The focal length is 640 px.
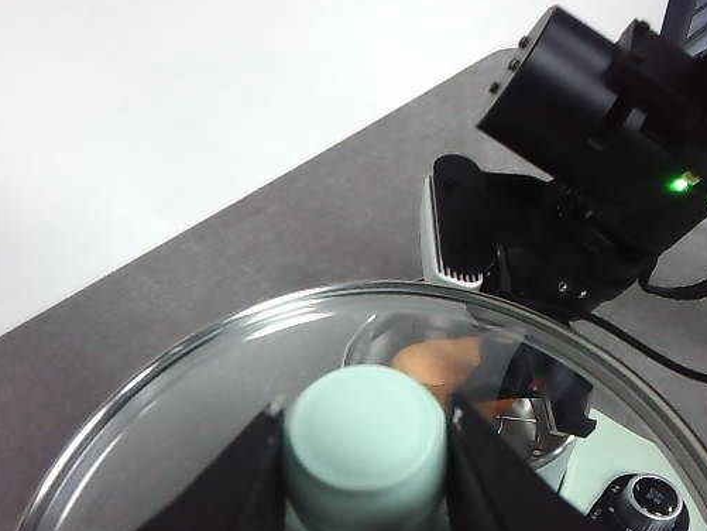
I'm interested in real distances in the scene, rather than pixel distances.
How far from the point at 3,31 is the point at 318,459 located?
1.764 feet

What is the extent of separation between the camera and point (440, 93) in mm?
933

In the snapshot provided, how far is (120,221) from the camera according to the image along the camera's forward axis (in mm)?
670

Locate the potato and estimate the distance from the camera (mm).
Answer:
(445, 360), 176 mm

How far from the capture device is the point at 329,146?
84.5 centimetres

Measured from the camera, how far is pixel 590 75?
9.64 inches

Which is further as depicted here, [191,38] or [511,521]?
[191,38]

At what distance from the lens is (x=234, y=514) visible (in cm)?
8.4

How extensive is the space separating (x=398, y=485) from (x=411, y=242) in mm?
608

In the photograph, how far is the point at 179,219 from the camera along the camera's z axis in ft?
2.378

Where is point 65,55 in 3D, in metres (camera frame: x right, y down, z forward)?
(-0.245, -0.179, 0.554)

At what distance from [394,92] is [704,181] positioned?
0.671m

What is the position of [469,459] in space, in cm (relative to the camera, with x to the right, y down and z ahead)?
(1.7, 2.9, 9.5)

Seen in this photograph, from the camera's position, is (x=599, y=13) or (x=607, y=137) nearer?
(x=607, y=137)

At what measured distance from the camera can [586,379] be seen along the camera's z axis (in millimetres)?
161

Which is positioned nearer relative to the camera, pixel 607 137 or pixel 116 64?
pixel 607 137

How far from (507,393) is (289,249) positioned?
0.540 meters

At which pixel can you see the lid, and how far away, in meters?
[157, 449], 0.161 meters

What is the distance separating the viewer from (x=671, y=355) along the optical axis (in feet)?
1.888
